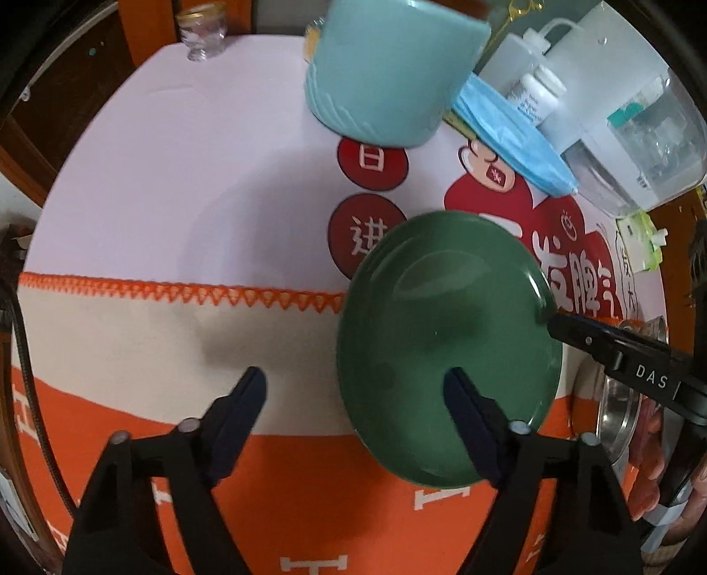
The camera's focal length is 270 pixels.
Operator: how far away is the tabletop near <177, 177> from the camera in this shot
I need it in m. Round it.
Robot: 0.15 m, roughly.
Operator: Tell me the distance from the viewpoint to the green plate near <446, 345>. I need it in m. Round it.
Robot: The green plate near <446, 345> sits about 0.16 m away.
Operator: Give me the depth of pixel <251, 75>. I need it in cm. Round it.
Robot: Its depth is about 18 cm.
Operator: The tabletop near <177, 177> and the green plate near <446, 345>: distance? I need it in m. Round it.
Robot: Close to 0.21 m.
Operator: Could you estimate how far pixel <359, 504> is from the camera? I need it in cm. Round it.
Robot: Estimated at 14 cm.
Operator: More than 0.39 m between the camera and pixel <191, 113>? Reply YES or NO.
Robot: NO
